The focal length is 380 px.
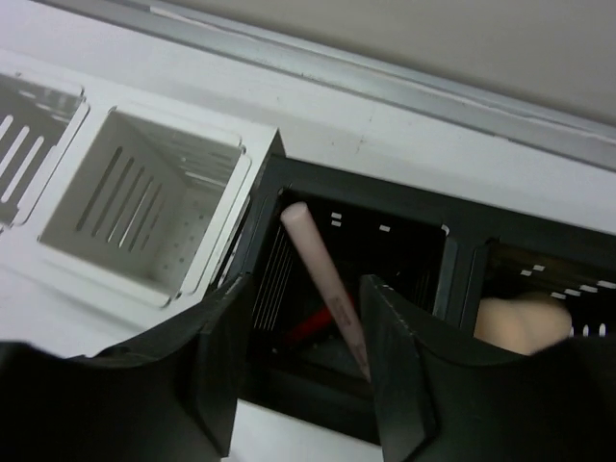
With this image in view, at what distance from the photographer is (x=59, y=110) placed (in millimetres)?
220

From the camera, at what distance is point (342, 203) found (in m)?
0.169

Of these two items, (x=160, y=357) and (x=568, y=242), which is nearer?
(x=160, y=357)

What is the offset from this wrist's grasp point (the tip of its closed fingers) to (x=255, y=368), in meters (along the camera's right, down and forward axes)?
(-0.019, 0.034, 0.001)

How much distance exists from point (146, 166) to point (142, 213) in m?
0.034

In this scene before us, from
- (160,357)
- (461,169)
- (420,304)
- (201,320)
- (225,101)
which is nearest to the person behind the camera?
(160,357)

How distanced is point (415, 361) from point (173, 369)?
0.044 m

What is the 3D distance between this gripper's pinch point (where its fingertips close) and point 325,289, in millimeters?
45

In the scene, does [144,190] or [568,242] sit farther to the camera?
[144,190]

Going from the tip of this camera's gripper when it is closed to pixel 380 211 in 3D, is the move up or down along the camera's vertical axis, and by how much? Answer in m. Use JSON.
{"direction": "up", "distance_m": 0.029}

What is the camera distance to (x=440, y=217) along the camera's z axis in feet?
0.528

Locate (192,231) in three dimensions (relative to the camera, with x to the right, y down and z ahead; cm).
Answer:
(-8.6, 0.2, 28.9)

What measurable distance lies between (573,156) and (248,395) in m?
0.320

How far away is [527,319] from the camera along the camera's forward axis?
0.193 m

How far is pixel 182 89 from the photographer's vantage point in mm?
347

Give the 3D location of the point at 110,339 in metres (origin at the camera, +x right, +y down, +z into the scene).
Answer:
(-0.148, 0.084, 0.286)

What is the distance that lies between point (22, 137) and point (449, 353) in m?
0.286

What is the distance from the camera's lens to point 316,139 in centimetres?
32.2

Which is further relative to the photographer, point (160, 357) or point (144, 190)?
point (144, 190)

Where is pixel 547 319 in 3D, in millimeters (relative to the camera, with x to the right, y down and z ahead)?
(125, 46, 193)

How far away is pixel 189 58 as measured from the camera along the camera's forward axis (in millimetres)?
357

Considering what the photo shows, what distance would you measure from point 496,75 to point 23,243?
0.359 meters

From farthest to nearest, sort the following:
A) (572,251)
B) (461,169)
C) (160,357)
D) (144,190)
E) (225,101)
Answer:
(225,101)
(461,169)
(144,190)
(572,251)
(160,357)

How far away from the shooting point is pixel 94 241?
0.209m

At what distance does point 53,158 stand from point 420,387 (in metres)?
0.197

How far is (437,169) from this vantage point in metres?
0.307

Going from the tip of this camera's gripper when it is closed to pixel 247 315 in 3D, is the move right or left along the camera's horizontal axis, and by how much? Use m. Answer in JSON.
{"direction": "left", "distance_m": 0.021}
